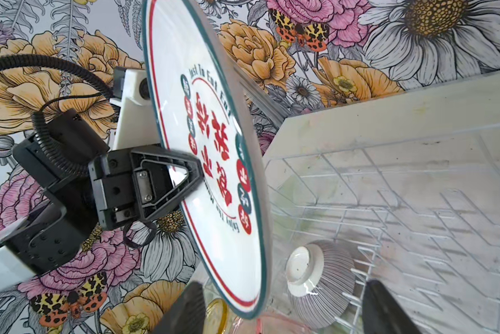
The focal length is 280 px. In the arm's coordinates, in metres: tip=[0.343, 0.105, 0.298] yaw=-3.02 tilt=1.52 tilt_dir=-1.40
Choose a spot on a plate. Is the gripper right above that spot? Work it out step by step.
Plate: at (199, 104)
Where the gripper would land: below the picture
Gap right in the picture ≈ -0.032 m
Gap up in the picture ≈ 0.118 m
Picture right, in the arm's axes = (cos(yaw), sin(yaw)) = (cos(-3.02), sin(-3.02)) = (-0.993, -0.121)
Picture up, in the arm's axes = (-sin(yaw), cos(yaw)) = (0.121, -0.993)
Move = gap right · picture right + gap up · picture up = -0.032 · (-0.993, -0.121) + 0.118 · (0.121, -0.993) = (0.046, -0.113) m
Target = tip + move = (0.343, 0.105) + (0.046, -0.113) = (0.389, -0.008) m
Distance to move = √(0.046² + (-0.113)²) = 0.122 m
Lined up (within 0.02 m)? 0.122 ≥ 0.02, so no
